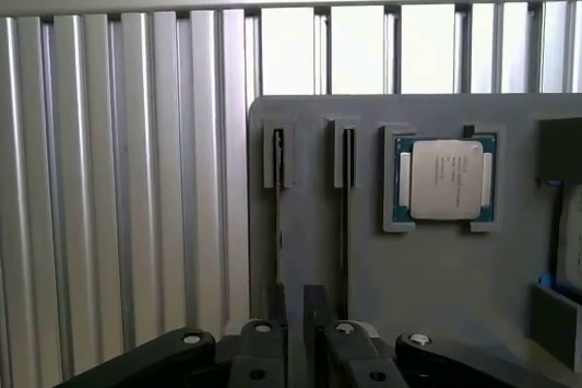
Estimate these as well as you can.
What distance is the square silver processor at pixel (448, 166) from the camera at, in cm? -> 22.7 centimeters
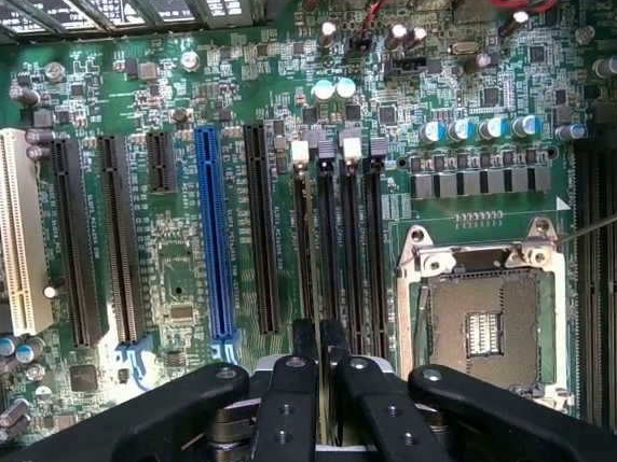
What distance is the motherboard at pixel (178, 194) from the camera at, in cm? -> 18.8 centimeters
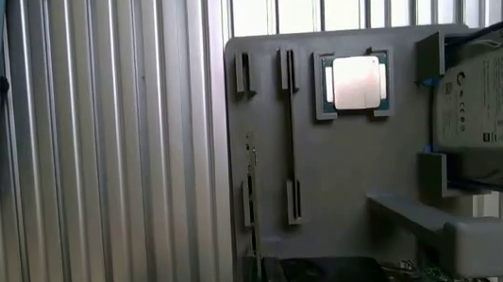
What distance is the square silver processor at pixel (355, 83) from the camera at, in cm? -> 30.3 centimeters
